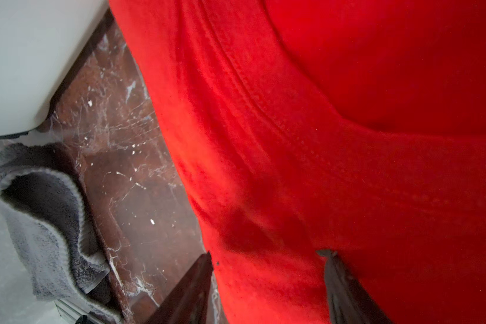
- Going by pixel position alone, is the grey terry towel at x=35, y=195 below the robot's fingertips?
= no
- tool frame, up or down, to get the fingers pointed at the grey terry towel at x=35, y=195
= down
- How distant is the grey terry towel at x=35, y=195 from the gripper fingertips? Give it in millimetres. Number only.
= 282
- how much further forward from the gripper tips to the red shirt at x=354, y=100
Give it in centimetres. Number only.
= 0.9
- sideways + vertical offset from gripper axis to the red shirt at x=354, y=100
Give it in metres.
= right by 0.033 and up by 0.070
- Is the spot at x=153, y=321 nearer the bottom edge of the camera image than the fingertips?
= yes
